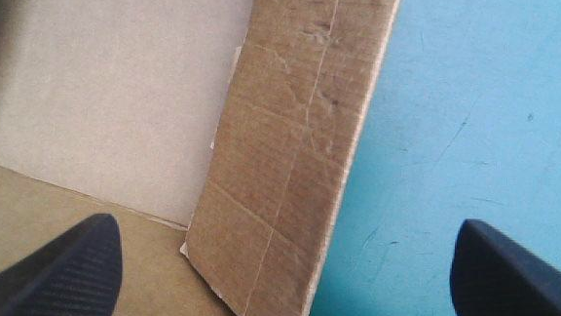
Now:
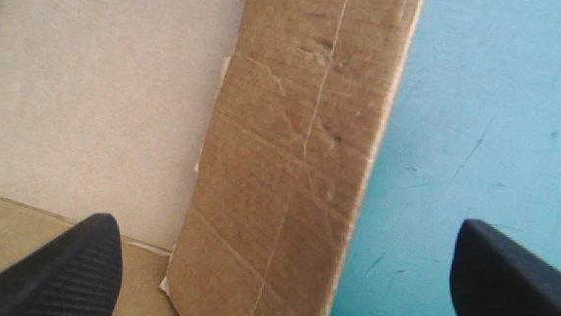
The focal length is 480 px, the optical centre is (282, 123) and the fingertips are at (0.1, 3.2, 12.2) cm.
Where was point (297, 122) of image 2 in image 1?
[300, 93]
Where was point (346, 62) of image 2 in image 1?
[341, 39]
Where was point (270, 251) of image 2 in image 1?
[278, 203]
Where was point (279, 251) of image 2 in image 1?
[285, 202]
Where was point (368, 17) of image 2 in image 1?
out of view
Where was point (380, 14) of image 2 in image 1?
out of view
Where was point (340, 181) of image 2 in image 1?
[336, 137]
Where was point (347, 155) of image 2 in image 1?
[342, 115]
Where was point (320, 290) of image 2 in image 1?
[321, 226]
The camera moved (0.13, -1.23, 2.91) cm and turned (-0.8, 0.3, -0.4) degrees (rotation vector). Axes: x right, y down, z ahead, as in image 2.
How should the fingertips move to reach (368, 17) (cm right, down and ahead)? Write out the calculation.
Match in image 1: out of view, so can't triangulate
Depth ≈ 15.7 cm
Right of the camera = (x - centre x) × depth / focal length = (368 - 282) × 15.7 / 480 = 2.8 cm
Down from the camera = (y - centre y) × depth / focal length = (17 - 123) × 15.7 / 480 = -3.5 cm
From the fingertips = (right, down, depth) - fingertips = (2.8, -3.5, 15.7) - (0.1, 3.2, 12.2) = (2.7, -6.7, 3.5) cm
Between the fingers? no
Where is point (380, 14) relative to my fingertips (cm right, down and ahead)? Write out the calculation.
Match in image 1: out of view, so can't triangulate
Depth ≈ 15.2 cm
Right of the camera = (x - centre x) × depth / focal length = (380 - 282) × 15.2 / 480 = 3.1 cm
Down from the camera = (y - centre y) × depth / focal length = (14 - 123) × 15.2 / 480 = -3.5 cm
From the fingertips = (right, down, depth) - fingertips = (3.1, -3.5, 15.2) - (0.1, 3.2, 12.2) = (3.0, -6.7, 3.0) cm
Between the fingers? no
